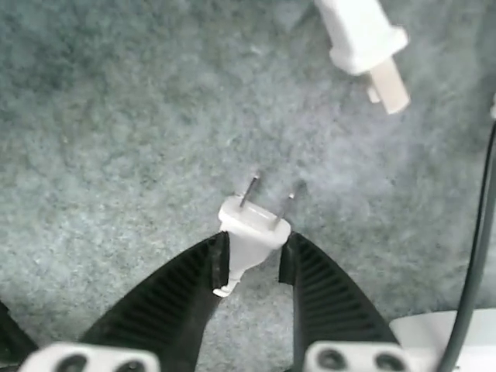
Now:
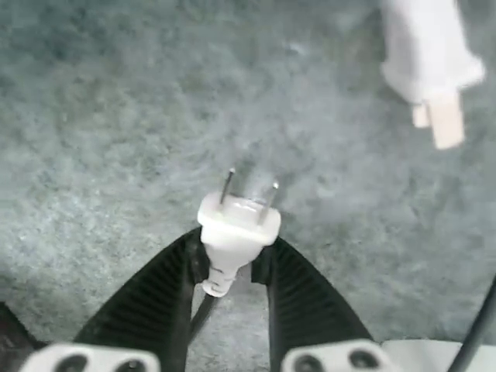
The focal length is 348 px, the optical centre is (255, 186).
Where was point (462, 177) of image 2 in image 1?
[426, 144]
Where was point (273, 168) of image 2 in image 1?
[256, 159]
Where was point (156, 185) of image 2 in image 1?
[154, 192]
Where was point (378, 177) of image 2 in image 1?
[350, 154]
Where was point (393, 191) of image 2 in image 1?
[366, 166]
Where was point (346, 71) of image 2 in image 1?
[302, 63]
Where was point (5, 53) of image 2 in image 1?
[9, 90]
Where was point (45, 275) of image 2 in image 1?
[60, 297]
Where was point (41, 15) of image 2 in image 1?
[37, 53]
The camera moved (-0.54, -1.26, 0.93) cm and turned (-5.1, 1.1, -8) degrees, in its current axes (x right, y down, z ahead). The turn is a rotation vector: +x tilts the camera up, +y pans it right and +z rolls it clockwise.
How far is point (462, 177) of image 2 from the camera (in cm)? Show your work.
In image 1: (426, 144)
Lens distortion: small
Without the rotation = (426, 144) rotated by (5.1, -1.1, 8) degrees = (426, 137)
Shift in y = 137 - 177 = -40 px
Pixels from centre = 137 - 186 = -49 px
Depth = (focal length * move down - pixels from centre * move ahead) / shift = (348 * (-1.26) - (-49) * 0.93) / (-40) = (-438.48 - (-45.57)) / (-40) = -392.91 / (-40) = 9.8 cm
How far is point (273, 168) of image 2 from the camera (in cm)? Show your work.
In image 1: (256, 159)
Lens distortion: small
Without the rotation = (256, 159) rotated by (5.1, -1.1, 8) degrees = (255, 128)
Shift in y = 128 - 168 = -40 px
Pixels from centre = 128 - 186 = -58 px
Depth = (focal length * move down - pixels from centre * move ahead) / shift = (348 * (-1.26) - (-58) * 0.93) / (-40) = (-438.48 - (-53.94)) / (-40) = -384.54 / (-40) = 9.6 cm
